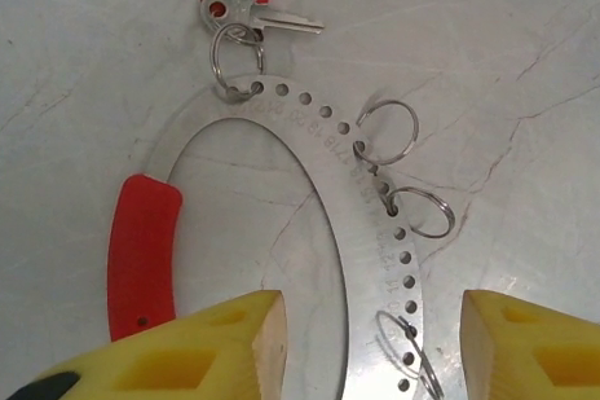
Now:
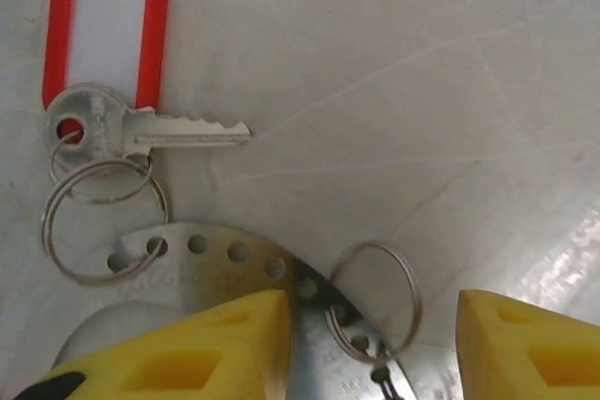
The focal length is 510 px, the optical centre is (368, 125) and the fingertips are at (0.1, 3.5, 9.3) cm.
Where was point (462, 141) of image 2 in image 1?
[434, 60]
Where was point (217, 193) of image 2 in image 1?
[295, 64]
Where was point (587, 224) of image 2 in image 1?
[502, 119]
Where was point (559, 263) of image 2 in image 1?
[486, 138]
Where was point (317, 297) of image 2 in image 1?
[349, 134]
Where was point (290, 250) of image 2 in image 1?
[334, 105]
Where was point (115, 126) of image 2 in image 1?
[245, 10]
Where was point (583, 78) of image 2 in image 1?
[500, 37]
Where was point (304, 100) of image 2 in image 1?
[349, 20]
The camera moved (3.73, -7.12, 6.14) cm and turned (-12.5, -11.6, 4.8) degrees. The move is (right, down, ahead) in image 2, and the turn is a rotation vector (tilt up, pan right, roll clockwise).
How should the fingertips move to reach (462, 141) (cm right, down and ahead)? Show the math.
Same point in image 1: (434, 60)
Lens distortion: small
Corrected for the turn = (434, 60) rotated by (12.5, 11.6, -4.8) degrees = (539, -76)
Disparity in y = -76 - 141 = -217 px
Pixels from centre = -76 - 125 = -201 px
Depth = (focal length * move down - pixels from centre * move ahead) / disparity = (510 * (-7.12) - (-201) * 6.14) / (-217) = (-3631.2 - (-1234.14)) / (-217) = -2397.06 / (-217) = 11.0 cm
Right of the camera = (x - centre x) * depth / focal length = (462 - 368) * 11.0 / 510 = 2.0 cm
Down from the camera = (y - centre y) * depth / focal length = (141 - 125) * 11.0 / 510 = 0.3 cm
From the fingertips = (right, down, depth) - fingertips = (2.0, 0.3, 11.0) - (0.1, 3.5, 9.3) = (1.9, -3.2, 1.7) cm
If I closed now, would that point be between the fingertips? no
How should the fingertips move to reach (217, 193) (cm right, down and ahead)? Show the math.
Same point in image 1: (295, 64)
Lens distortion: small
Corrected for the turn = (295, 64) rotated by (12.5, 11.6, -4.8) degrees = (388, -51)
Disparity in y = -51 - 193 = -244 px
Pixels from centre = -51 - 125 = -176 px
Depth = (focal length * move down - pixels from centre * move ahead) / disparity = (510 * (-7.12) - (-176) * 6.14) / (-244) = (-3631.2 - (-1080.64)) / (-244) = -2550.56 / (-244) = 10.5 cm
Right of the camera = (x - centre x) * depth / focal length = (217 - 368) * 10.5 / 510 = -3.1 cm
Down from the camera = (y - centre y) * depth / focal length = (193 - 125) * 10.5 / 510 = 1.4 cm
From the fingertips = (right, down, depth) - fingertips = (-3.1, 1.4, 10.5) - (0.1, 3.5, 9.3) = (-3.2, -2.1, 1.2) cm
If I closed now, would that point be between the fingertips? no
